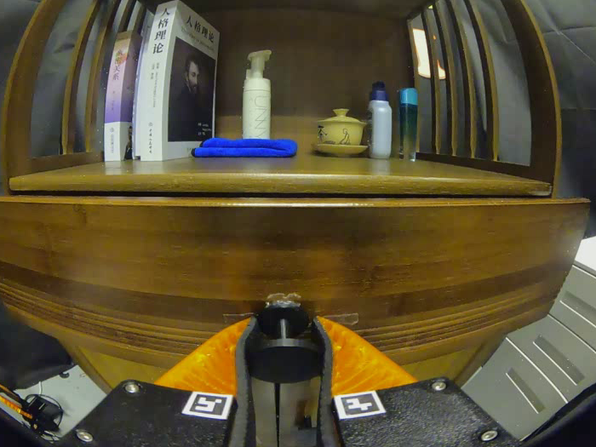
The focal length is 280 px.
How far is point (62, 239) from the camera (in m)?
0.15
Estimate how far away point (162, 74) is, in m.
0.28
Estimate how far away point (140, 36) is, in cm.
31.5
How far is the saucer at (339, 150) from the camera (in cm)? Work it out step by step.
True size ≈ 7.6 cm
Edge pixels: (314, 149), (363, 150)
Size in the image = √((363 − 314)² + (150 − 149)²) = 49 px
Depth = focal length × true size ÷ size in the image = 280 × 7.6 ÷ 49 = 43.4 cm
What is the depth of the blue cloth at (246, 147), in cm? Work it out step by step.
True size ≈ 14.0 cm
Edge pixels: (197, 147), (296, 147)
Size in the image = 296 − 197 = 99 px
Depth = focal length × true size ÷ size in the image = 280 × 14.0 ÷ 99 = 39.6 cm
